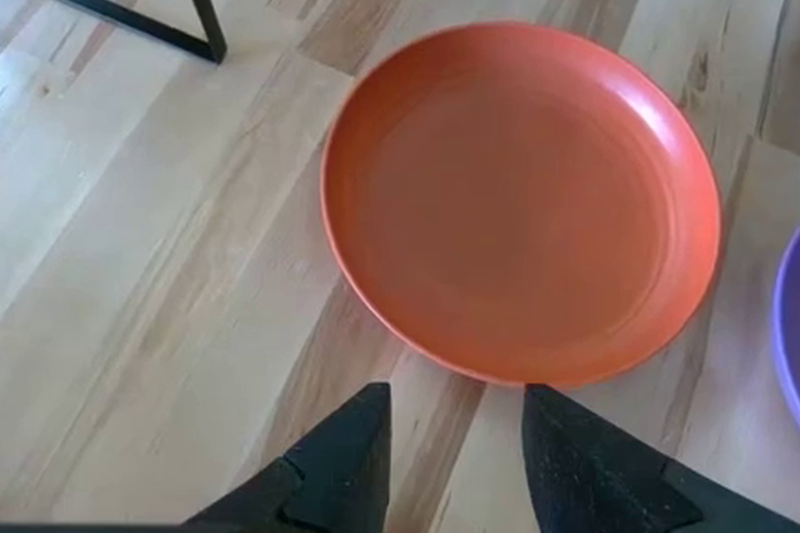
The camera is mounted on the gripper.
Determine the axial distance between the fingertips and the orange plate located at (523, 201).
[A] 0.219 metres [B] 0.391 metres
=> A
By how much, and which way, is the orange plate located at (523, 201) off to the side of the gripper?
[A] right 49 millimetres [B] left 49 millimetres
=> A
